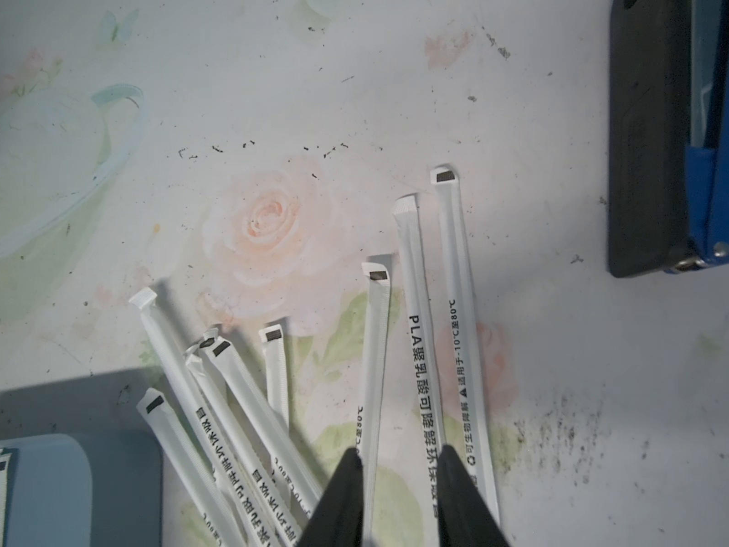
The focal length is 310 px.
greater camera distance (point <113, 281>, point <492, 238>): point <113, 281>
point <105, 448> camera distance: 17 cm
larger camera distance point <174, 211> or point <596, 356>: point <174, 211>
depth reading for point <120, 188>: 26 cm
distance camera to point <721, 374>: 12 cm
